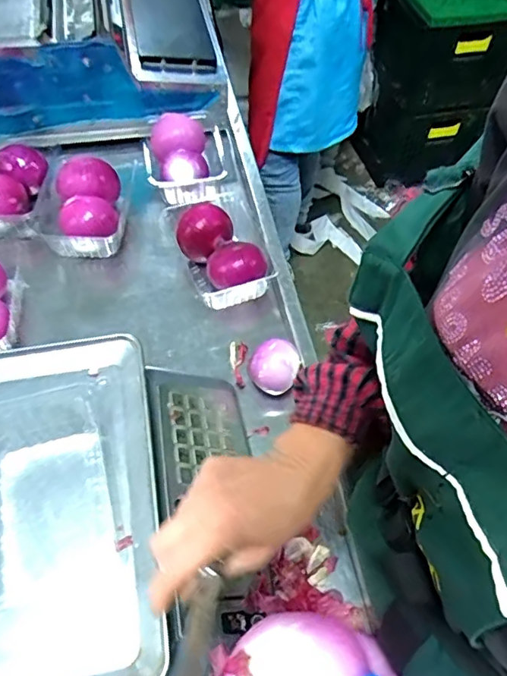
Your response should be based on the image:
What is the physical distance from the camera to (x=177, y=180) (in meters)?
0.80

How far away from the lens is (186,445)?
53.2cm

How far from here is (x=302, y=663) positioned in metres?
0.23

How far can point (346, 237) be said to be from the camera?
6.217 feet

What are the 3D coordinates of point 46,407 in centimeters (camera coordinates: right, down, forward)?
(-19.8, 6.8, 51.9)

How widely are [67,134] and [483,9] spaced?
159.2 cm

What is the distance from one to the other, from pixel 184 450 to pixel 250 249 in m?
0.29

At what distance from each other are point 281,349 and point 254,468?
265mm

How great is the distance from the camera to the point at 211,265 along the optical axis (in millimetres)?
705

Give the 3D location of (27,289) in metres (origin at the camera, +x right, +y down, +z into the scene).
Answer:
(-0.307, -0.064, 0.752)

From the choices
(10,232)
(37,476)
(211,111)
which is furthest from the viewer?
(211,111)

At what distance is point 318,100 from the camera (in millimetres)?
1306

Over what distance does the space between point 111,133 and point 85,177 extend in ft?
0.66

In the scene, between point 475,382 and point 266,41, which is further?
point 266,41

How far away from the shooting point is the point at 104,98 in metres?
0.90

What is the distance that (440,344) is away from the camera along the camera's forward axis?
25.2cm

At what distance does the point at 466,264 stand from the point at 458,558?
0.15 m

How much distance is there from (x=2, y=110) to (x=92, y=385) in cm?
58.1

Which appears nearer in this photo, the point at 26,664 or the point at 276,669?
the point at 276,669

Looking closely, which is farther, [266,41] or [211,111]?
[266,41]

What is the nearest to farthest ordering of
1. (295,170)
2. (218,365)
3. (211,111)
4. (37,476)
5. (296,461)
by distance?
(296,461), (37,476), (218,365), (211,111), (295,170)

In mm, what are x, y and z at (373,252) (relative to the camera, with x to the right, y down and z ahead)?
(72, -50, 316)

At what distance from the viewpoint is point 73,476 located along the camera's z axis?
0.48 metres
